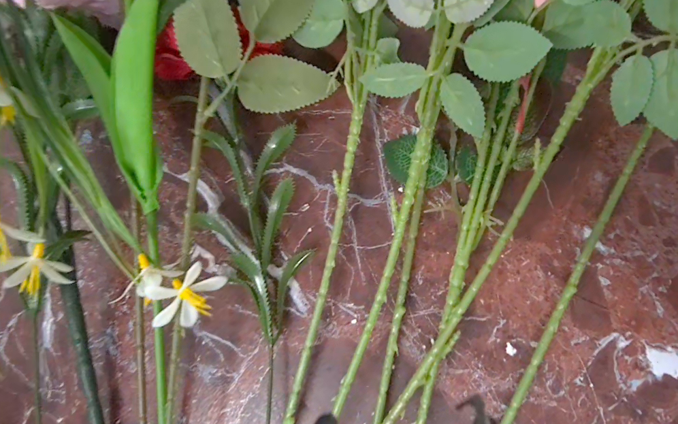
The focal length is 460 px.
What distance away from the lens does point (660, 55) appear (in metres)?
0.20

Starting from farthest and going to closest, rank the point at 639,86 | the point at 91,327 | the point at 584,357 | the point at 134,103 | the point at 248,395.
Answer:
the point at 91,327, the point at 248,395, the point at 134,103, the point at 584,357, the point at 639,86

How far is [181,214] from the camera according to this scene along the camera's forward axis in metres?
0.30

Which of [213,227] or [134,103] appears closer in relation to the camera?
[134,103]

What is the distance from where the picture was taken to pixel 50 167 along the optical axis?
26.0cm

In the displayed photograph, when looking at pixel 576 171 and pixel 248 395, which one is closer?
pixel 576 171

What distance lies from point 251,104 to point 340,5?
73mm

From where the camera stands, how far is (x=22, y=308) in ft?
1.05

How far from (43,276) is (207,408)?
0.11 meters

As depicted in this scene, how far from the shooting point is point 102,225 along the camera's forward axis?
0.31 meters

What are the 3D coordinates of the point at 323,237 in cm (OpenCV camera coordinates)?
(-0.7, 1.3, 27.7)

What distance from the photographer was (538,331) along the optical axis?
0.24m

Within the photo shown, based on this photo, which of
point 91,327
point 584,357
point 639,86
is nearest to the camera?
point 639,86

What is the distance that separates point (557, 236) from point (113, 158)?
280 millimetres

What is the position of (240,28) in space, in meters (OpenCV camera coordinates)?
(-0.052, -0.093, 0.251)

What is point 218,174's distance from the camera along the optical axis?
30.0 cm

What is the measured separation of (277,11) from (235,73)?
4.4 cm

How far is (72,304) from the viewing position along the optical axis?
287mm

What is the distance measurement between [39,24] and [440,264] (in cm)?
25.1

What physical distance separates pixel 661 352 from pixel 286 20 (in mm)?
264

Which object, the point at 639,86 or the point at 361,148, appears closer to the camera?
the point at 639,86

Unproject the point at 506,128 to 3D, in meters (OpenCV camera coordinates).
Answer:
(0.093, -0.043, 0.240)

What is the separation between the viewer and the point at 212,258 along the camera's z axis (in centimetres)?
29.3
